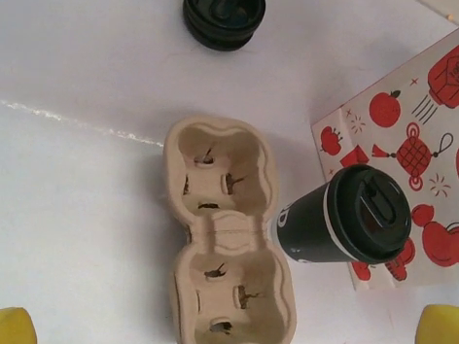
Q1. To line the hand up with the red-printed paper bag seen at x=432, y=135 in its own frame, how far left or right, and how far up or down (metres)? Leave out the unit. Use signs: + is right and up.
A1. [0.191, -0.038]

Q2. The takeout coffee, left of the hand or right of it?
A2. right

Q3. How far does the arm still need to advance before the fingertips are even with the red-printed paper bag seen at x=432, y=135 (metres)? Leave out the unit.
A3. 0.263

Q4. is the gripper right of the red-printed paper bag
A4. no

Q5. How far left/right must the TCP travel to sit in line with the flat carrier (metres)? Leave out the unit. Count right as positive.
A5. 0.005

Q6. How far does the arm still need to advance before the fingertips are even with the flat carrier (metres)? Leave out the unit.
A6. 0.192

